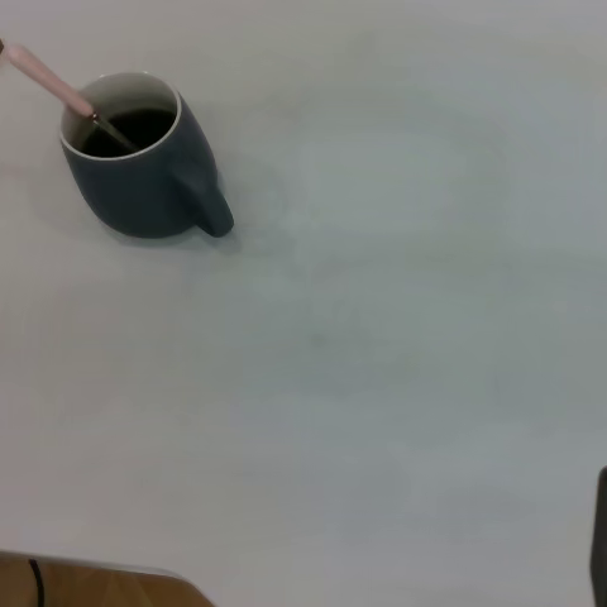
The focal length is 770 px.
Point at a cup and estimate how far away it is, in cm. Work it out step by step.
Position in the image: (153, 192)
Opposite edges: (80, 190), (205, 138)
Span in pixels = sqrt((205 - 80)**2 + (190 - 138)**2) = 135 px
Physical span ~ 9.4 cm
Depth = focal length * physical span / span in pixels = 770 * 9.4 / 135 = 53.6 cm
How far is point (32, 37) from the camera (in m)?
0.662
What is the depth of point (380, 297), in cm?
54.3
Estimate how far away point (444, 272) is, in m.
0.553
